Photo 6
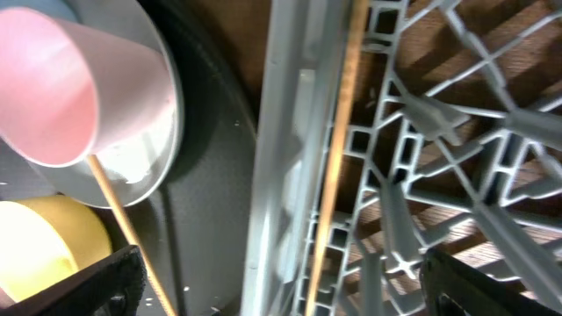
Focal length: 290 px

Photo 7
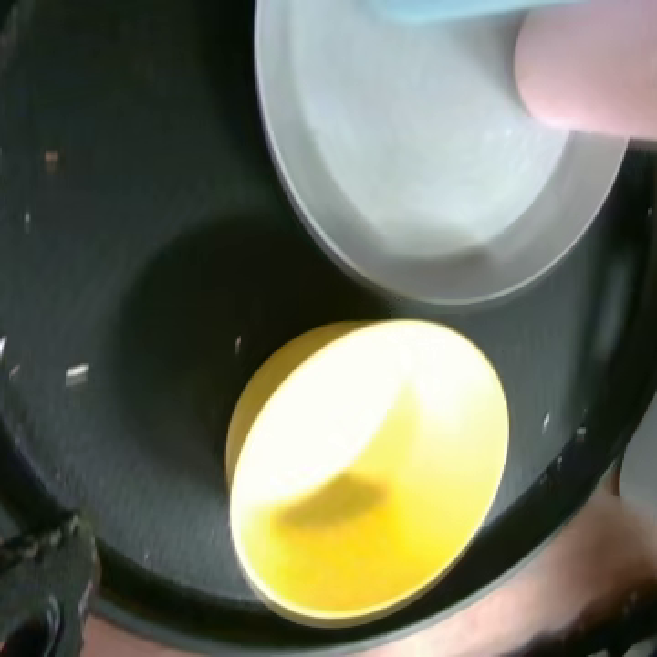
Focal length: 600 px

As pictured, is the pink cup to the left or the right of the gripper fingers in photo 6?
Left.

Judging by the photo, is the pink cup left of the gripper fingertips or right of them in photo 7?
Right.

